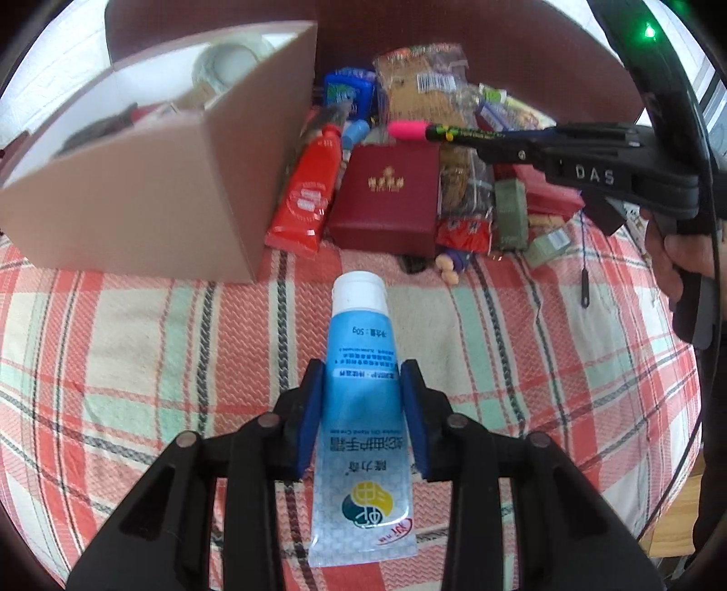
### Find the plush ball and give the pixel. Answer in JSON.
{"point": null}

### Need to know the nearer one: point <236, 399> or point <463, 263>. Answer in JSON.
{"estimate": "point <236, 399>"}

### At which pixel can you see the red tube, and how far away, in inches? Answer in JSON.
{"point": [304, 200], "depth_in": 7.5}

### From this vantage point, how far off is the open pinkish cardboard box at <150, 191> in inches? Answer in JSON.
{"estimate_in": 3.6}

